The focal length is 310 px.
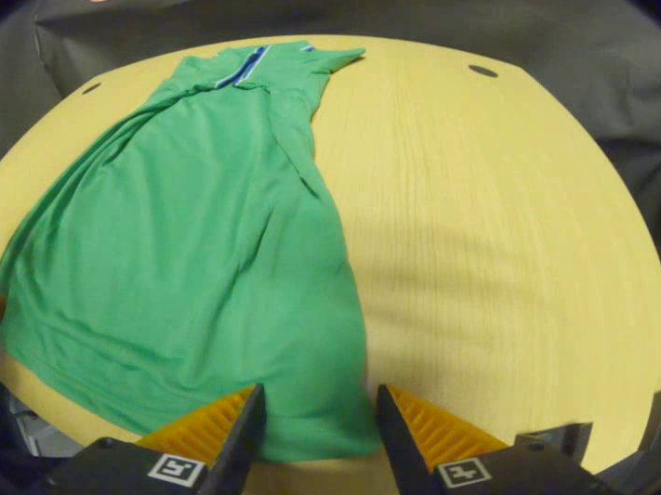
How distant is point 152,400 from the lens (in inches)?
4.90

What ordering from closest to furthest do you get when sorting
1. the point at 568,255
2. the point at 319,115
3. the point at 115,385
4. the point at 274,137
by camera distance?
1. the point at 115,385
2. the point at 568,255
3. the point at 274,137
4. the point at 319,115

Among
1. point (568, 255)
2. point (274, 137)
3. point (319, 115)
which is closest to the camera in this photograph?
point (568, 255)

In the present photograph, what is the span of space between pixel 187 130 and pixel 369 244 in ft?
0.741

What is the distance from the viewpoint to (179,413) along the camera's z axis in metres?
0.122

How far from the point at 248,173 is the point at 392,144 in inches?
4.96

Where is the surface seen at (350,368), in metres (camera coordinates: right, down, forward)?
(0.011, 0.071, 0.143)

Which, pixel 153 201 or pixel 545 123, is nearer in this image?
pixel 153 201

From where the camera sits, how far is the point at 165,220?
7.57 inches

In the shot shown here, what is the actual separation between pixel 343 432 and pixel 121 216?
231 millimetres

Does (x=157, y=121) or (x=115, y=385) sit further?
(x=157, y=121)

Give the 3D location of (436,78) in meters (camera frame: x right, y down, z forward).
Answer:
(0.151, -0.277, 0.340)

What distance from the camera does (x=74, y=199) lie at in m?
0.196

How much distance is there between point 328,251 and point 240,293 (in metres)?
0.060

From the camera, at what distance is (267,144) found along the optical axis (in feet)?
0.766

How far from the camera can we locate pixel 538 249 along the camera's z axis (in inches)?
7.32

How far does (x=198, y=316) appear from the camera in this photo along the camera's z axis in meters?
0.155

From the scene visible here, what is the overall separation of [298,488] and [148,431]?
0.299 ft

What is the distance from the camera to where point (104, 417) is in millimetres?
111

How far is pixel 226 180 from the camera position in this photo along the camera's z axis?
0.698 ft

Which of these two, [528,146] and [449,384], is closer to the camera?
[449,384]

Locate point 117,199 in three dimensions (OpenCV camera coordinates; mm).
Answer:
(-180, -50, 202)

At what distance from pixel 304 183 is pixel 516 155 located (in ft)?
0.715
